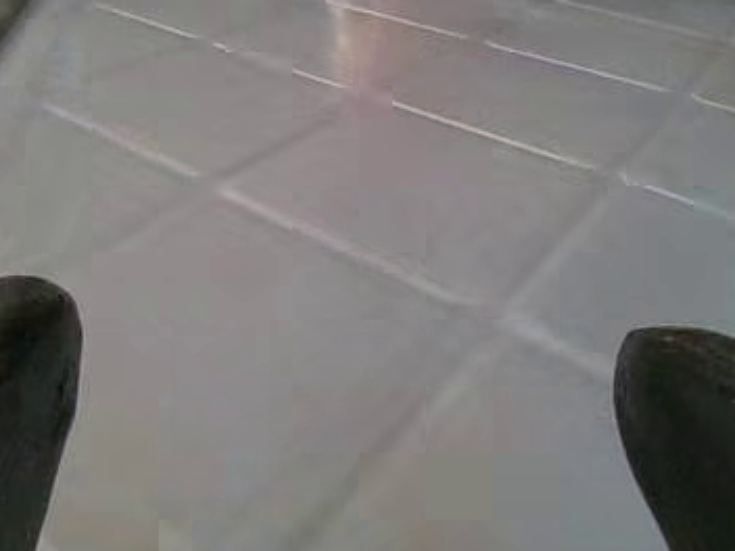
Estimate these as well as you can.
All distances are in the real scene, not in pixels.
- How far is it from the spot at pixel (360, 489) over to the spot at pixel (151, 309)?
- 3.2 inches
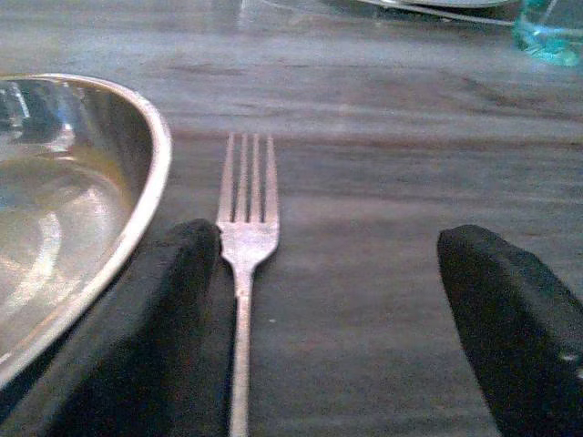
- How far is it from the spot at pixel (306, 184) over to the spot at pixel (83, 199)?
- 3.3 inches
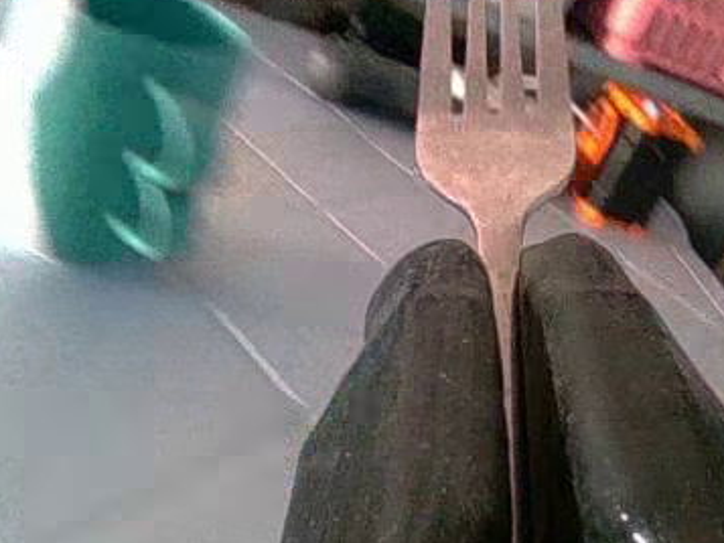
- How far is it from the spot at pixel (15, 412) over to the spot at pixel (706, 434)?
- 8.8 inches
